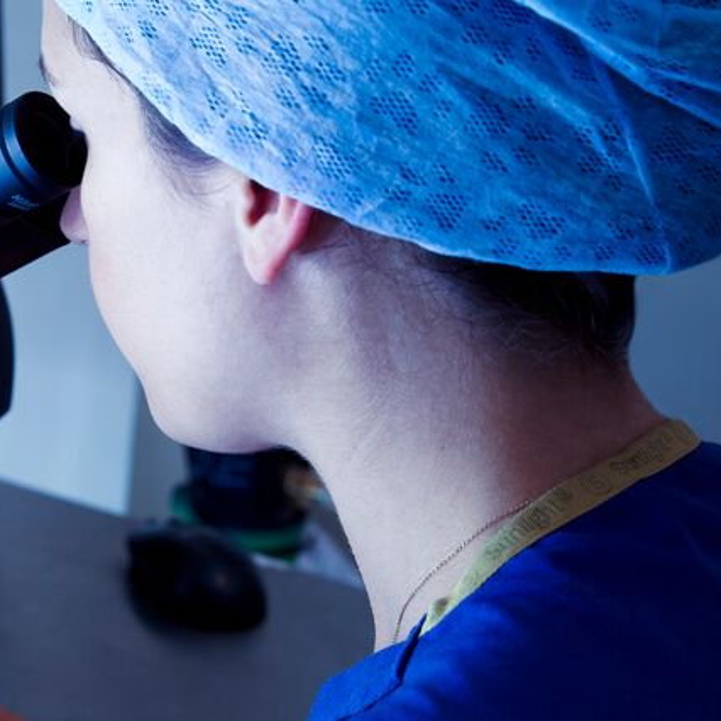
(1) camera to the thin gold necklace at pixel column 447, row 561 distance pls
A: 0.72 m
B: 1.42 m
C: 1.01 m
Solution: C
